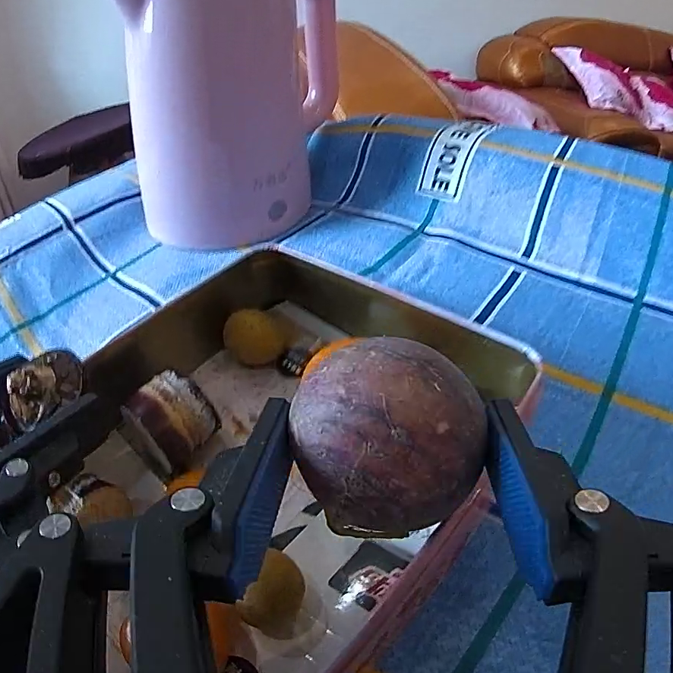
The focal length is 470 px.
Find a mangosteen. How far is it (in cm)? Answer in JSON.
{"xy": [39, 385], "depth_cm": 12.1}
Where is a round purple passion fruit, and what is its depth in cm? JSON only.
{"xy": [388, 434], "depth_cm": 9.4}
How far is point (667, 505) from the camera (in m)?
0.148
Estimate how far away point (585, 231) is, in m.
0.273
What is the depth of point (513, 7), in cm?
209.9
